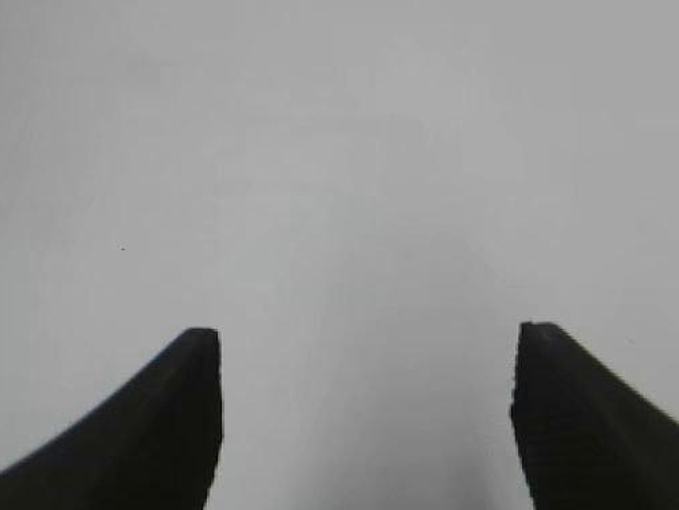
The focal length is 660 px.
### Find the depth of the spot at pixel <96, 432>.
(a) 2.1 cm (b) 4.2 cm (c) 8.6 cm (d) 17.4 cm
c

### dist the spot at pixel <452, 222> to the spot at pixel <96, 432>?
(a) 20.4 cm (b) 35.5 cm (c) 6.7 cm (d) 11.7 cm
b

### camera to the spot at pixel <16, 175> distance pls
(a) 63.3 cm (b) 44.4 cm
b

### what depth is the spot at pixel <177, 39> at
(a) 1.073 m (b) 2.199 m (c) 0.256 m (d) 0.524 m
d

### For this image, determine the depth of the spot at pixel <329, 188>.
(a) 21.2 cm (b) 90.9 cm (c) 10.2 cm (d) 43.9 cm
d

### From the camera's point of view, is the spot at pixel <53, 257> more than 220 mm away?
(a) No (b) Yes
b

